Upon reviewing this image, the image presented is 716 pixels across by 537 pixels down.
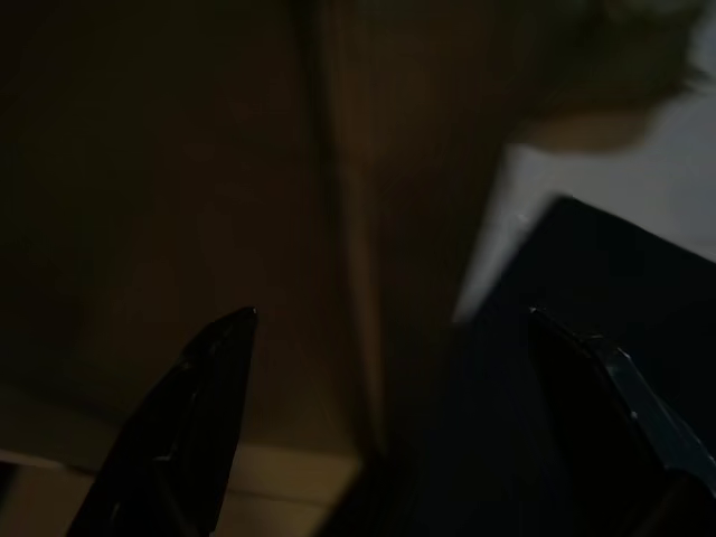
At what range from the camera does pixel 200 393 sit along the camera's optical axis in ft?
0.255

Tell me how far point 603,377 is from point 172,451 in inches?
2.95

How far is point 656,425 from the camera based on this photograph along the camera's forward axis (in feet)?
0.231

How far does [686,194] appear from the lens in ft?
2.911

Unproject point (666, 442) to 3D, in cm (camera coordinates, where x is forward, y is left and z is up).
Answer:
(6.8, -4.7, -2.7)

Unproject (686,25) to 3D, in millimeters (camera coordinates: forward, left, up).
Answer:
(833, -607, 449)

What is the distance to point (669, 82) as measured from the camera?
3.032ft

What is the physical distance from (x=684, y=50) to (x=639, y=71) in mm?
86

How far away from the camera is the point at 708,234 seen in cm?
85.0

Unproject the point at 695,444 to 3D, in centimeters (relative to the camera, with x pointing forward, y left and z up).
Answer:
(6.9, -5.2, -2.8)

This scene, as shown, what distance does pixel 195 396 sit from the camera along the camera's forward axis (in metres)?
0.077

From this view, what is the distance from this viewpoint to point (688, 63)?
90.4cm

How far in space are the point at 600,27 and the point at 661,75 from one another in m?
0.183

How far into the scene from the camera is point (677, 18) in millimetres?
824

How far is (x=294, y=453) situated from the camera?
31.52 inches
